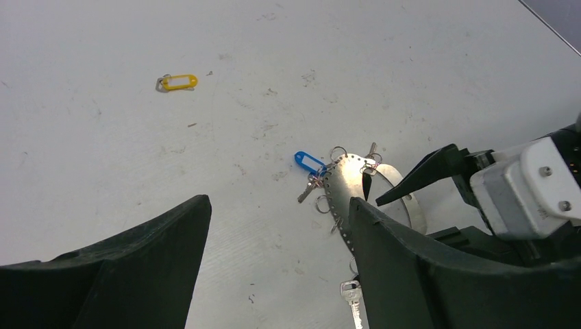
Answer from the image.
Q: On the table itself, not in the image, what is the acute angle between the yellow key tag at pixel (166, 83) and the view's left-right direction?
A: Approximately 8°
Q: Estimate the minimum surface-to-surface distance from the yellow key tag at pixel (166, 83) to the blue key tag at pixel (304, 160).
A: Approximately 18 cm
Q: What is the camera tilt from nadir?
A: Approximately 25°
